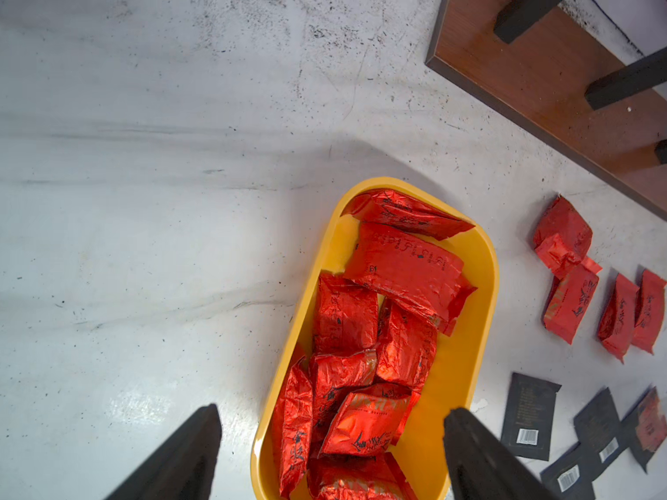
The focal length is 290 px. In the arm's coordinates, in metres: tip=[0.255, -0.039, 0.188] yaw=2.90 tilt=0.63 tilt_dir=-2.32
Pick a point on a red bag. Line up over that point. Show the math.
Red bag: at (379, 205)
Going straight down, the gripper lands at: (282, 351)
Error right in the image ~ 0.077 m
Error up in the image ~ 0.098 m
Image right, in the arm's axes = (cos(yaw), sin(yaw)) = (cos(2.90), sin(2.90)) = (-0.971, 0.239)
Image up, in the arm's axes = (-sin(yaw), cos(yaw)) = (-0.239, -0.971)
Move = error right * image right + error up * image up = 0.077 * (-0.971, 0.239) + 0.098 * (-0.239, -0.971) = (-0.098, -0.077) m
Goal = tip + move = (0.255, -0.039) + (-0.098, -0.077) = (0.157, -0.116) m
Length of the move = sqrt((-0.098)**2 + (-0.077)**2) = 0.125 m
Lined up already (within 0.02 m)? 0.125 >= 0.02, so no
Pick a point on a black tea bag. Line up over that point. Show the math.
Black tea bag: at (531, 402)
Going straight down, the gripper lands at: (282, 351)
Error right in the image ~ 0.307 m
Error up in the image ~ -0.093 m
Image right, in the arm's axes = (cos(yaw), sin(yaw)) = (cos(2.90), sin(2.90)) = (-0.971, 0.239)
Image up, in the arm's axes = (-sin(yaw), cos(yaw)) = (-0.239, -0.971)
Move = error right * image right + error up * image up = 0.307 * (-0.971, 0.239) + (-0.093) * (-0.239, -0.971) = (-0.276, 0.164) m
Goal = tip + move = (0.255, -0.039) + (-0.276, 0.164) = (-0.021, 0.125) m
Length of the move = sqrt((-0.276)**2 + 0.164**2) = 0.321 m
Lined up already (within 0.02 m)? 0.321 >= 0.02, so no
